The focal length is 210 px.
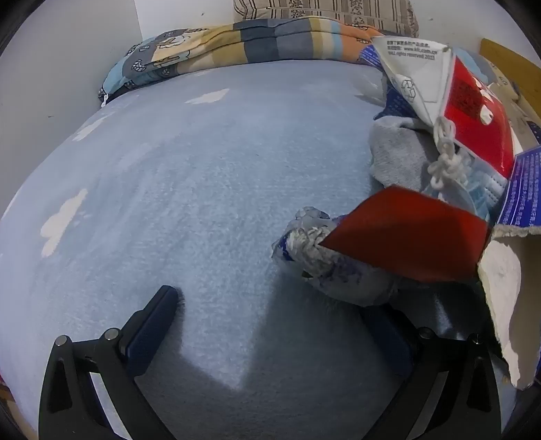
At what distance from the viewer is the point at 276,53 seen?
0.515 m

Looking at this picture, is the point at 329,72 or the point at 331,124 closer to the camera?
the point at 331,124

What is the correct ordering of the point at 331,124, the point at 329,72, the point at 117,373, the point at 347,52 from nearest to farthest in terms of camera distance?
the point at 117,373 < the point at 331,124 < the point at 329,72 < the point at 347,52

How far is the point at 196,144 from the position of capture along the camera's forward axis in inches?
7.00

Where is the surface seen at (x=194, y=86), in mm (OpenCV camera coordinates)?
(-165, -293, 374)

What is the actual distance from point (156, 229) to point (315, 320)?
0.332ft

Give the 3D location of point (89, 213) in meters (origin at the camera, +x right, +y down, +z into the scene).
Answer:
(-0.158, -0.007, 0.135)

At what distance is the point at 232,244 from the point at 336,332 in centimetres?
6.4

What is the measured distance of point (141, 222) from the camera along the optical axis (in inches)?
4.75

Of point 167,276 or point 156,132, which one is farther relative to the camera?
point 156,132

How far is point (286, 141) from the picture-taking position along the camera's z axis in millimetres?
167

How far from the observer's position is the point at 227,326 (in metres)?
0.079

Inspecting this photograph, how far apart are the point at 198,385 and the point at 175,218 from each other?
94 millimetres

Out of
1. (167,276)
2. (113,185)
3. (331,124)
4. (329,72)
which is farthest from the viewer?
(329,72)

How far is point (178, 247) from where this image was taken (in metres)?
0.106

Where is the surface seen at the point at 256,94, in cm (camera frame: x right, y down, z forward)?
(-2.0, -18.2, 26.8)

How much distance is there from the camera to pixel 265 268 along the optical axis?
95 mm

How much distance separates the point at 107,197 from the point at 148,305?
0.129 meters

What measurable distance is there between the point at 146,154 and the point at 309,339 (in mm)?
211

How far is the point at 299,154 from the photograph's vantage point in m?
0.153

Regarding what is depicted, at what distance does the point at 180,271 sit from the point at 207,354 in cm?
4.3

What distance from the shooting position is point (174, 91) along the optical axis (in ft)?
1.207

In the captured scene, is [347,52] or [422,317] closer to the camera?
[422,317]
